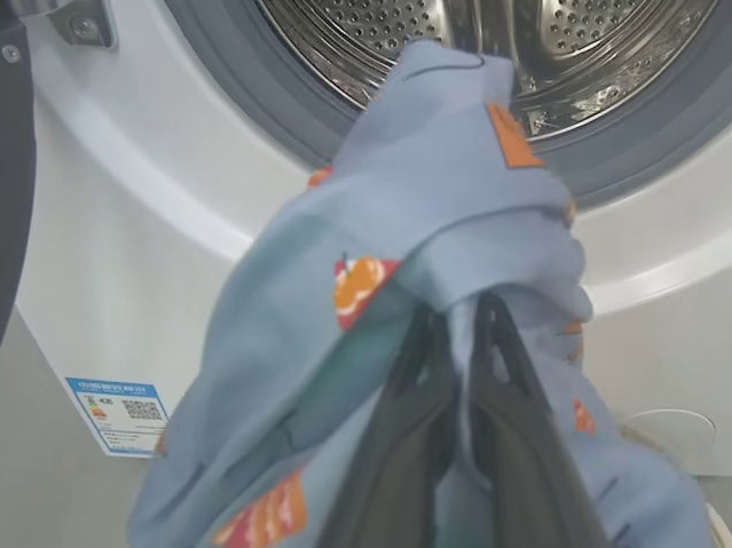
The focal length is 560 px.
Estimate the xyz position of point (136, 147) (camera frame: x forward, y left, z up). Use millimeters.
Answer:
(335, 123, 70)

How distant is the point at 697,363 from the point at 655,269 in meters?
0.097

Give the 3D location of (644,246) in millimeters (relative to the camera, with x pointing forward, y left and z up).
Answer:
(336, -178, 17)

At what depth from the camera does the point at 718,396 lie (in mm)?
405

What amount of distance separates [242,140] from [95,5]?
9.0 centimetres

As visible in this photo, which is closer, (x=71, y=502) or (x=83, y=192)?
(x=83, y=192)

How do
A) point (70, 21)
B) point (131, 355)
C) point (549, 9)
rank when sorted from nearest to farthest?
point (70, 21) < point (131, 355) < point (549, 9)

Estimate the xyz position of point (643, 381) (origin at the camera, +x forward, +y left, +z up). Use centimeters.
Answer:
(40.1, -21.0, -8.4)

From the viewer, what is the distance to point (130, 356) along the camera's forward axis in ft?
1.421

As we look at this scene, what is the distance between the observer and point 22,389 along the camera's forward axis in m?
0.617

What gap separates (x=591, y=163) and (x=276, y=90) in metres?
0.180

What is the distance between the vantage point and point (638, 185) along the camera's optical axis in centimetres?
31.3

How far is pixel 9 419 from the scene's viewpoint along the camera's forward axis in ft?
1.942

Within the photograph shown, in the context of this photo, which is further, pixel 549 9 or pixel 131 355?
pixel 549 9

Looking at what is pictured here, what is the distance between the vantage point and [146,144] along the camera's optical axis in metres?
0.335

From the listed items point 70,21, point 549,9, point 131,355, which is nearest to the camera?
point 70,21

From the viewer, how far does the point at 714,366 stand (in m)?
0.383

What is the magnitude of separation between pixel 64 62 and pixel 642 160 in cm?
30.9

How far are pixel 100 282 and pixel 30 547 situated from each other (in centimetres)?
26.3

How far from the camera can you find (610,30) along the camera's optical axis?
0.538m

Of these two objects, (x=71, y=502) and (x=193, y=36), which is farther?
(x=71, y=502)

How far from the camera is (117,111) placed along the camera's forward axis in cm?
32.4

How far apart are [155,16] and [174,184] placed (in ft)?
0.310
